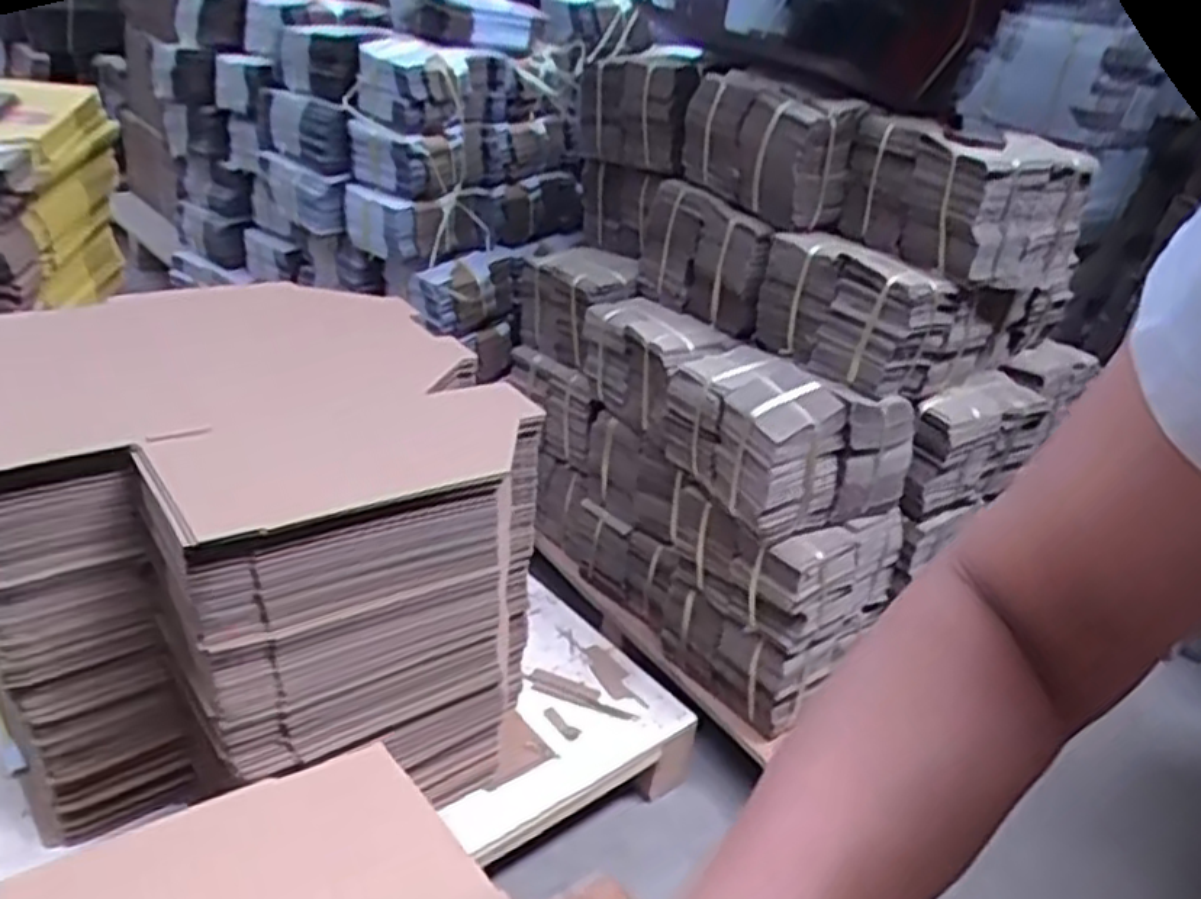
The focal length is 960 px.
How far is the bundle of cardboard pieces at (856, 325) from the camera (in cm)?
139.1
